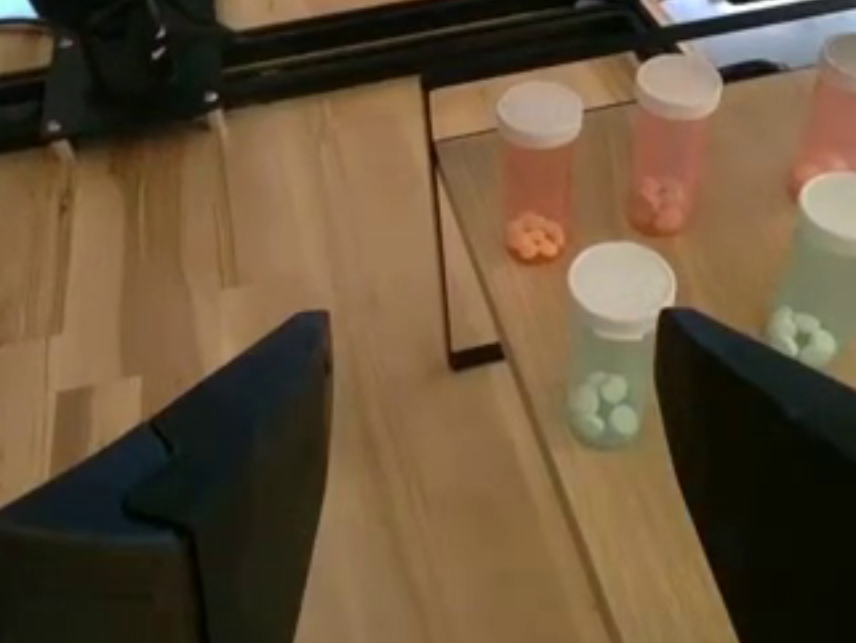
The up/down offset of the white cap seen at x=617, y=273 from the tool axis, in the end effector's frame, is 4 centimetres down.
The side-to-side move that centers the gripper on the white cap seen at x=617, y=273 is 4 centimetres right.
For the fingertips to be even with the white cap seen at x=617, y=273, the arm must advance 10 centimetres.
